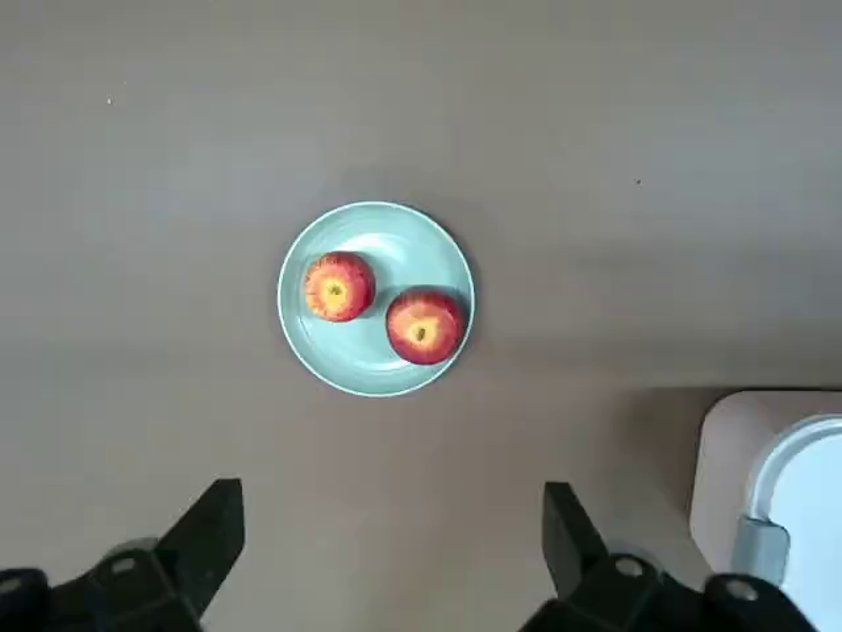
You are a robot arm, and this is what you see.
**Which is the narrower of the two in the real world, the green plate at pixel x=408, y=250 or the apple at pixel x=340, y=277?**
apple

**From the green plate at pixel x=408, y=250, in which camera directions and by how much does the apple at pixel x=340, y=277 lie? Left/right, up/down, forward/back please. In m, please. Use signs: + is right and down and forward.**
(-0.062, 0.031, -0.050)

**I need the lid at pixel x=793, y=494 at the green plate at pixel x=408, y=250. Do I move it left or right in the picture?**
left

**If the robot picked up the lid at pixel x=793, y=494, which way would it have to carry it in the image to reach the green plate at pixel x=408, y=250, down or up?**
up

